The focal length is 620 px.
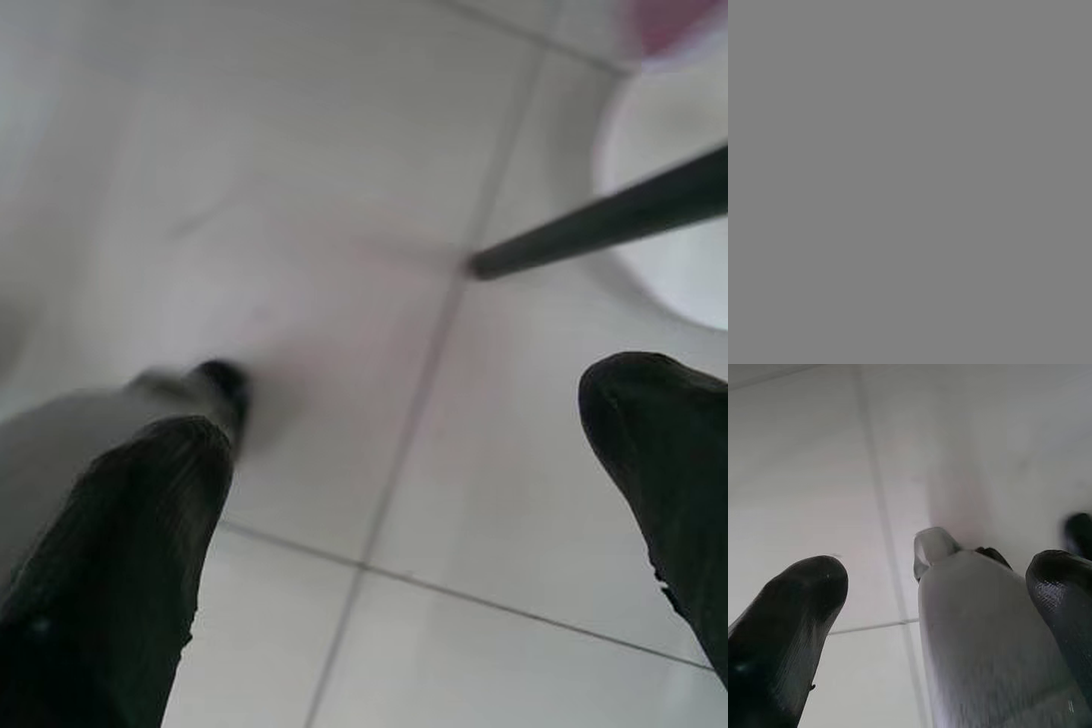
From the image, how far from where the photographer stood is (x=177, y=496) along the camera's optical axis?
0.08 m

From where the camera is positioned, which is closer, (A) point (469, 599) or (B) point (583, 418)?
(B) point (583, 418)

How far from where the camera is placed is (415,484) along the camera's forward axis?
0.64 meters

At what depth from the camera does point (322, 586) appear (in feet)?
2.08

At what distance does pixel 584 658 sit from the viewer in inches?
26.63

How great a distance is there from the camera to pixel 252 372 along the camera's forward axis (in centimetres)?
62.1

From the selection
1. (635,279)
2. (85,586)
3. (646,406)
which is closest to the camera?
(85,586)

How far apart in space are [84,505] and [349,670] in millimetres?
649

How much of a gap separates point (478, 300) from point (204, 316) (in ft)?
0.92

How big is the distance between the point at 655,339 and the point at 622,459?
23.59 inches

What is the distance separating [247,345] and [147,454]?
0.55m

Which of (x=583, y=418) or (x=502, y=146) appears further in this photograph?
(x=502, y=146)

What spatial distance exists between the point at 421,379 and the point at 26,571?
581 mm

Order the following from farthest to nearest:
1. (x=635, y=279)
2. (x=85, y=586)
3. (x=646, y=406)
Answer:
1. (x=635, y=279)
2. (x=646, y=406)
3. (x=85, y=586)

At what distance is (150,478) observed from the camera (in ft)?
0.25

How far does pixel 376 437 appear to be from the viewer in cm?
63.3

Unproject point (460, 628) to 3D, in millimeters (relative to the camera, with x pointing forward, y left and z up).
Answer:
(655, -102, -281)

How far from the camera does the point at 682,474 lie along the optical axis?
0.07 meters

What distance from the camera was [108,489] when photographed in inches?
2.83

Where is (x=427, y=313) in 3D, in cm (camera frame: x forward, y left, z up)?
(63.1, -6.4, 5.2)

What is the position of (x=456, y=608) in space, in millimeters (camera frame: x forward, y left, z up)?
(653, -97, -259)

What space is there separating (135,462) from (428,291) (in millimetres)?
566

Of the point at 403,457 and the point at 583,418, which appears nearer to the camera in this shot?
the point at 583,418
